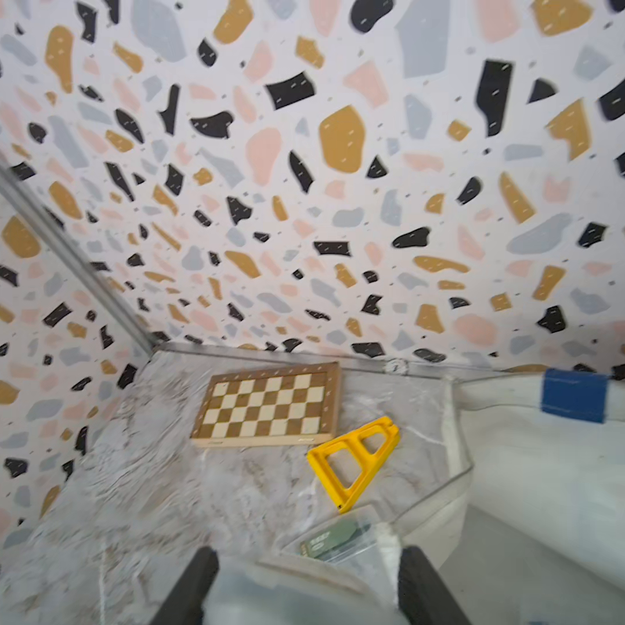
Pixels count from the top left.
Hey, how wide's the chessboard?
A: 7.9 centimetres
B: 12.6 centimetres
B

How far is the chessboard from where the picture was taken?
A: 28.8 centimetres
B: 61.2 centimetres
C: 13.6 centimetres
B

